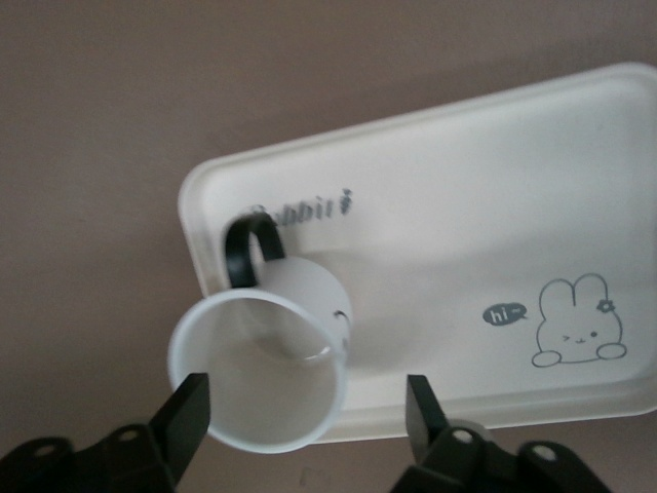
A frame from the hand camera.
Input: What's the vertical misalignment between the gripper heading and the tray at pixel x=461, y=206, seen in the wrist cam?
Output: up by 82 millimetres
Input: The cup at pixel x=261, y=376 or the bear drawing at pixel x=575, y=324 — which is the hand nearer to?
Output: the cup
Input: how much left or right till im lined up with the tray at pixel x=461, y=206
Output: right by 92 millimetres
Input: What depth does the camera see the tray at pixel x=461, y=206 at?
Output: 252 millimetres
